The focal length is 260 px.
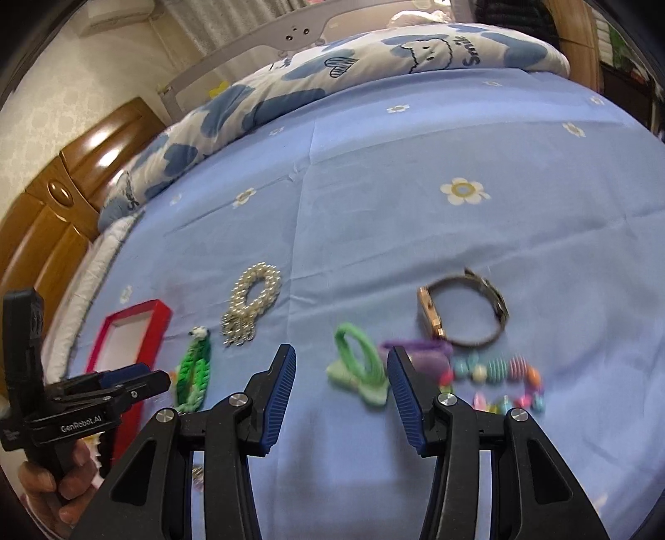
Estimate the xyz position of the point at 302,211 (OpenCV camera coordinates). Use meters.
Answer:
(-0.043, -0.090, 0.299)

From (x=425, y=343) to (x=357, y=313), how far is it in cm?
6.1

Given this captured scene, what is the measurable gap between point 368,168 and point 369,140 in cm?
9.4

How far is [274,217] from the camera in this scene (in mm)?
314

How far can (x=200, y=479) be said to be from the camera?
140mm

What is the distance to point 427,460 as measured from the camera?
115 mm

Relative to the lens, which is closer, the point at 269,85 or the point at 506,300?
the point at 506,300

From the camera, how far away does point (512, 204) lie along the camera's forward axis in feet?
0.649

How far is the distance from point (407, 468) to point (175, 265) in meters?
0.414

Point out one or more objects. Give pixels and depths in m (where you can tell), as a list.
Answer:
- watch (466, 312): 0.164 m
- multicoloured bead bracelet (495, 379)
- green hair tie (360, 366)

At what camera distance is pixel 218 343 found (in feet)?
0.747

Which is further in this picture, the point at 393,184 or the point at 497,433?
the point at 393,184

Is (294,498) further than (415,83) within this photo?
No

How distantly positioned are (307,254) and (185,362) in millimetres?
166

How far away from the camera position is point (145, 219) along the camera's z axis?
0.635 meters

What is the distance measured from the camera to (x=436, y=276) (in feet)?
0.615

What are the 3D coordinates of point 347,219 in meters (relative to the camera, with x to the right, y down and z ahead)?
(0.010, -0.068, 0.261)

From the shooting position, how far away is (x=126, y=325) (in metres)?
0.322
